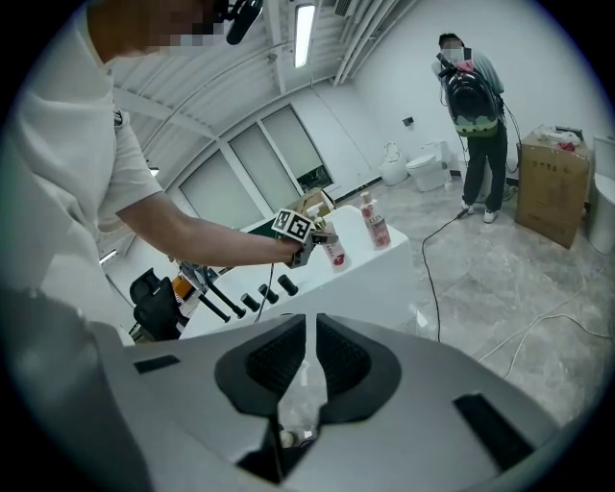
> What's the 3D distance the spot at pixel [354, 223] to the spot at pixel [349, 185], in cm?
approx 283.2cm
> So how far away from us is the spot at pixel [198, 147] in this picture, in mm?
2362mm, roughly.
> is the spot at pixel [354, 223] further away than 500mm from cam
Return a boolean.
True
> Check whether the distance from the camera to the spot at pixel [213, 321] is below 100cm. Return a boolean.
True
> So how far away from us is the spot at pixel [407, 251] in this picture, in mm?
Depth: 491mm.
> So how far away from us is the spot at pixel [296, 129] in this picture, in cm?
Close to 272.1cm.
